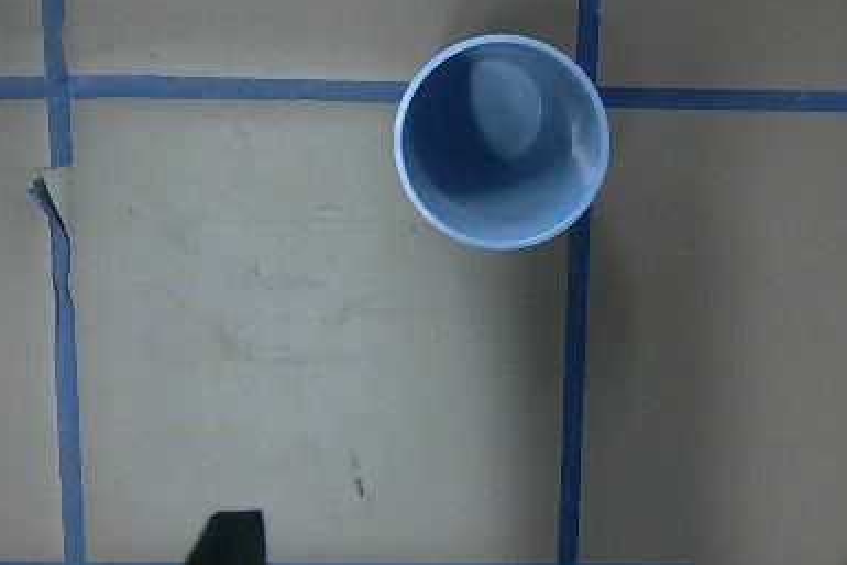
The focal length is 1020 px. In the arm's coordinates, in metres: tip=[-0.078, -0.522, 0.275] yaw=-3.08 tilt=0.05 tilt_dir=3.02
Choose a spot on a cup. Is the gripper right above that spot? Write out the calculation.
Cup: pixel (500, 122)
Where the gripper would land: (494, 244)
Error right in the picture ≈ 0.008 m
Error up in the picture ≈ 0.042 m
Picture right, in the arm's axes = (cos(yaw), sin(yaw)) = (cos(-3.08), sin(-3.08)) = (-0.998, -0.062)
Picture up, in the arm's axes = (-sin(yaw), cos(yaw)) = (0.062, -0.998)
Move = error right × picture right + error up × picture up = 0.008 × (-0.998, -0.062) + 0.042 × (0.062, -0.998) = (-0.005, -0.042) m
Target = tip + move = (-0.078, -0.522) + (-0.005, -0.042) = (-0.083, -0.564) m
Distance to move = √((-0.005)² + (-0.042)²) = 0.042 m
Lined up (within 0.02 m)? 0.042 ≥ 0.02, so no
